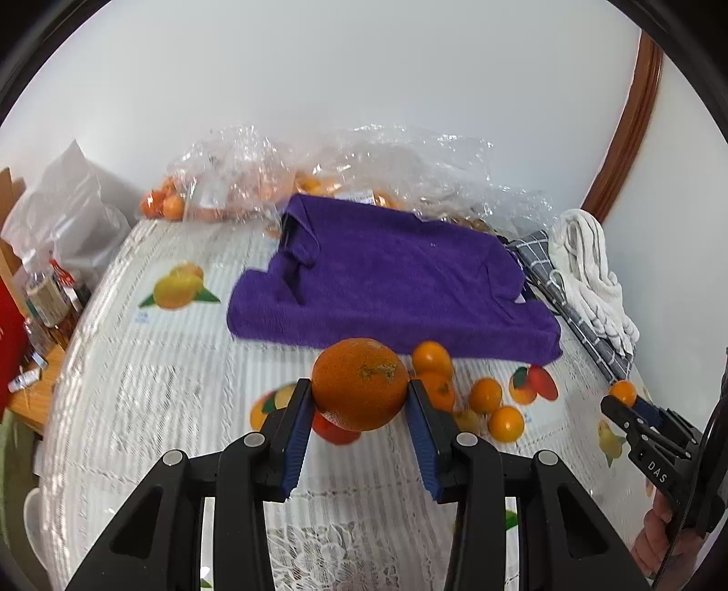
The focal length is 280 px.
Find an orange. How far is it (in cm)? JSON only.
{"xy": [360, 378], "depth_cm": 10.4}
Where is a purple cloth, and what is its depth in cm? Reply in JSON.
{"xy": [352, 269], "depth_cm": 30.9}
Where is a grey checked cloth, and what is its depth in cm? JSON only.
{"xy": [532, 249], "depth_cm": 42.3}
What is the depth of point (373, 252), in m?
0.342
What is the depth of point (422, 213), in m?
0.384
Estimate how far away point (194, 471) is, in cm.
6.3
